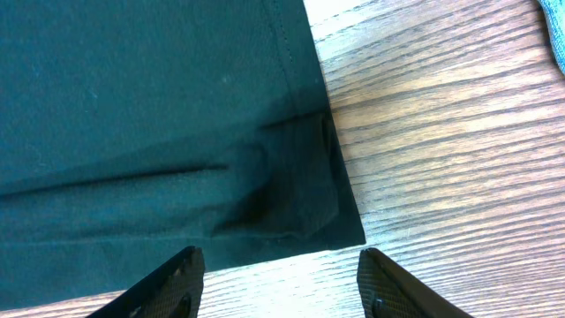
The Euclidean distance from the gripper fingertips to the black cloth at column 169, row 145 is 3.8 in.
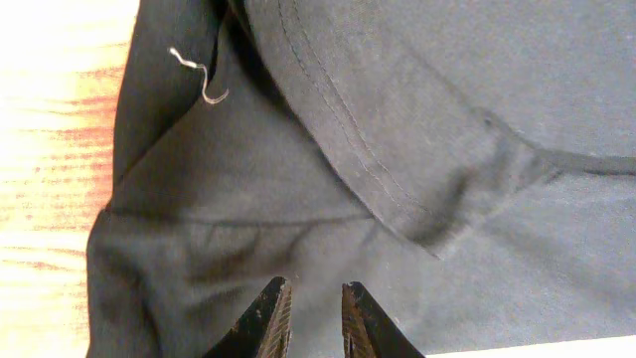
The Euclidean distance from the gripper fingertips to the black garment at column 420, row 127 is 3.8 in.
